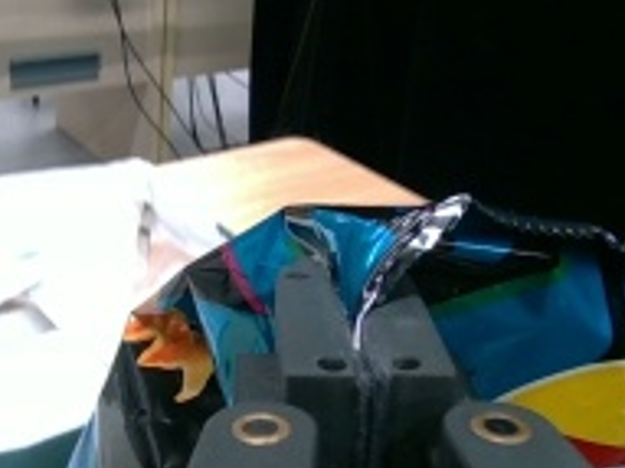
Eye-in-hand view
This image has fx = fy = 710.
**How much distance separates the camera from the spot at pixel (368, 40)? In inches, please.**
around 63.2 inches

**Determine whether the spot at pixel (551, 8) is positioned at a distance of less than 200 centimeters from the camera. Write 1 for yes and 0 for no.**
1

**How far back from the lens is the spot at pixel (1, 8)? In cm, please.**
around 143.3 centimeters

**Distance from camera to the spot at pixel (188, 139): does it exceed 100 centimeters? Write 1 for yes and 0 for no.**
1

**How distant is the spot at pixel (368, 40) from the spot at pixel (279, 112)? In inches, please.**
around 10.0 inches

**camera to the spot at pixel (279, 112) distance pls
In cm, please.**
around 166.9 centimeters

